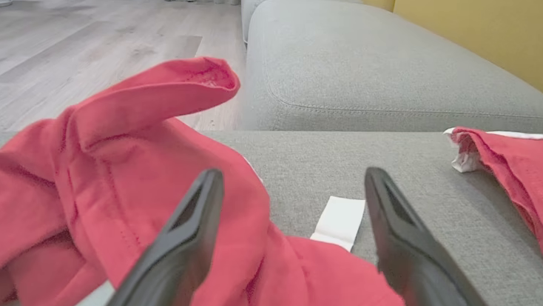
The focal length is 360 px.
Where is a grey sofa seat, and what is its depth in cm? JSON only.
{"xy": [352, 70], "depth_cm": 62.3}
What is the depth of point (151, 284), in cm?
6.6
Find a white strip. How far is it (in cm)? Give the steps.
Position in the image: (339, 222)
Edge pixels: (322, 214), (359, 227)
Size in the image = sqrt((359 - 322)^2 + (227 - 214)^2) = 39 px
Real size: about 2.5 cm
Distance from the camera = focal length * real size / size in the image = 360 * 2.5 / 39 = 23.1 cm
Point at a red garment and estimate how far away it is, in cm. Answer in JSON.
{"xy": [75, 193], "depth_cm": 15.0}
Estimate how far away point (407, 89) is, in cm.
59.1
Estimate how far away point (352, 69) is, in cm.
62.9
